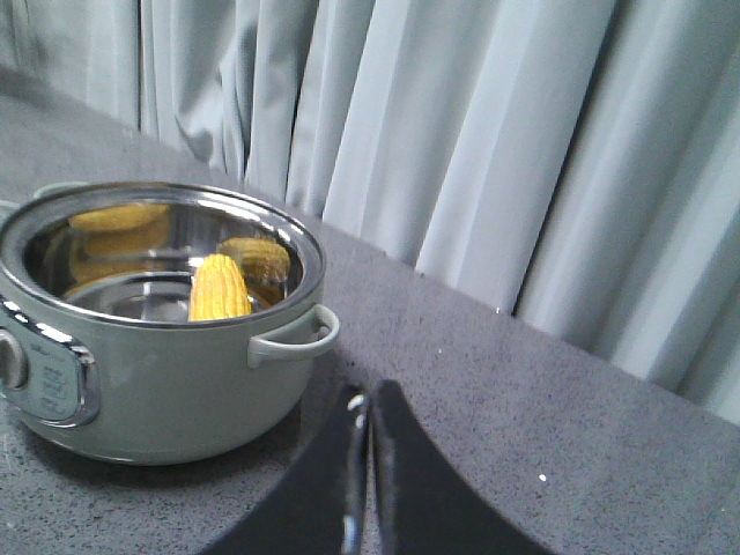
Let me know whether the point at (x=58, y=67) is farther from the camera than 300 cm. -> no
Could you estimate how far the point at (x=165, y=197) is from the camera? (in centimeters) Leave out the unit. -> 53.5
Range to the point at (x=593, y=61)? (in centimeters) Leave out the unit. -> 63.2
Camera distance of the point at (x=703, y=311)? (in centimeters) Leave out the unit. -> 64.5
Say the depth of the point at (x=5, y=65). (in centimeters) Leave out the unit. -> 128.3
